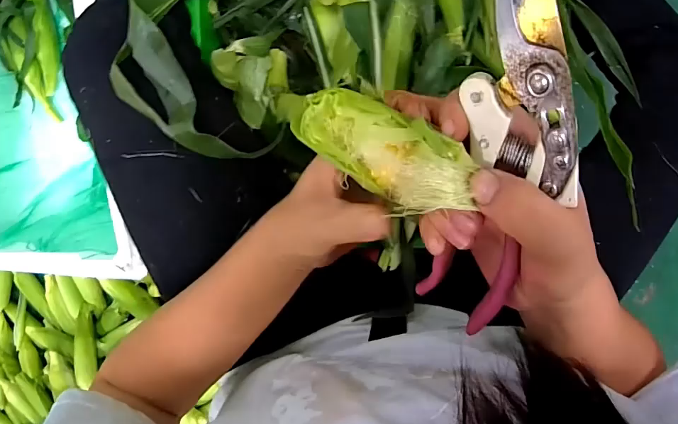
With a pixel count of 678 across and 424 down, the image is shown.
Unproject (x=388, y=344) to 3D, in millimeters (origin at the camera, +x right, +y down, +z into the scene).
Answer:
(44, 107, 341)

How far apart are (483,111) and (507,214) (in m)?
0.04

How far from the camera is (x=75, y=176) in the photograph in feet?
2.55

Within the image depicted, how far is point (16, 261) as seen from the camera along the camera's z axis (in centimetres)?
51.9

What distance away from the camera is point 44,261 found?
514mm

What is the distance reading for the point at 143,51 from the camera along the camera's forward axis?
0.32 m

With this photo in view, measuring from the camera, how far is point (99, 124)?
339mm

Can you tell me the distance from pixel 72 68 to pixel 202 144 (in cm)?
15.2

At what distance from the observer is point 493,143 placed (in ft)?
0.62

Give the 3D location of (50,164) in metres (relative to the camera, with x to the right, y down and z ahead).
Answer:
(-0.597, -0.081, 0.764)

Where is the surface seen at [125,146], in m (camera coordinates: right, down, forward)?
(-0.185, -0.055, 0.343)

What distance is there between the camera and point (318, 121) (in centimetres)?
19.8

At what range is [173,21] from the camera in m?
0.36

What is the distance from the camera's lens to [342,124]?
19.5 centimetres
